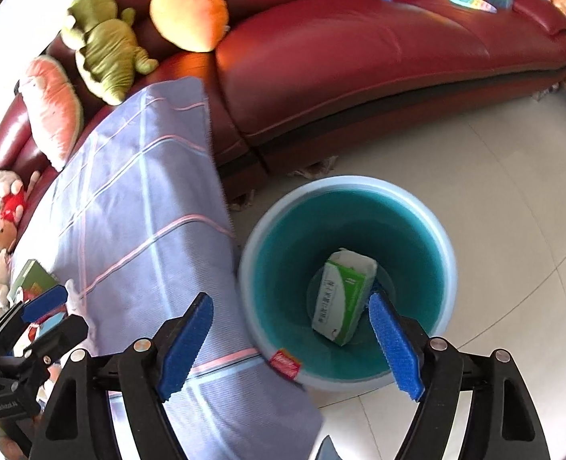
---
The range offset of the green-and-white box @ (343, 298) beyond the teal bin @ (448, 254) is seventeen centimetres.
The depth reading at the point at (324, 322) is forty-two centimetres.
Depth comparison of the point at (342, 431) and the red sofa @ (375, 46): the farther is the point at (342, 431).
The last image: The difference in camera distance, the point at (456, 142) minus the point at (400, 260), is thirty-five centimetres.
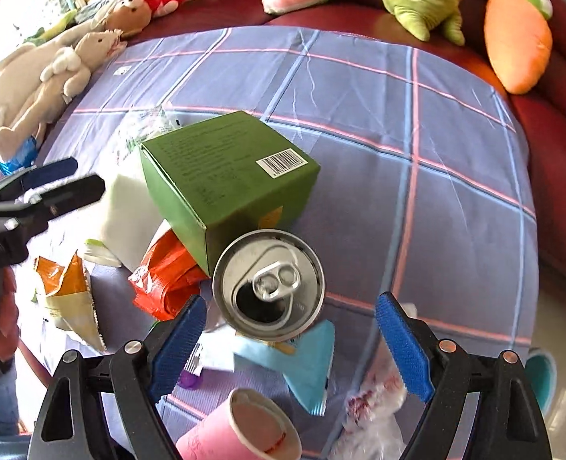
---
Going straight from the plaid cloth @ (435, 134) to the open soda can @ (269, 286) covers twenty-seven centimetres.
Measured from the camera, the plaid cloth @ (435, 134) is twenty-four centimetres away.
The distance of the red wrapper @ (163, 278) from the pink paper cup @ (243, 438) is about twelve centimetres.
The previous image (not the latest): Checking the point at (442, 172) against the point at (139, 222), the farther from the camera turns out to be the point at (442, 172).
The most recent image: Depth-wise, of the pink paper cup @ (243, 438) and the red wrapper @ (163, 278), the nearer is the pink paper cup.
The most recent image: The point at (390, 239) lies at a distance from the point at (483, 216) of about twelve centimetres.
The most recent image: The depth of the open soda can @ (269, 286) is twelve centimetres.
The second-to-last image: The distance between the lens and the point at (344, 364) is twenty-eight centimetres.
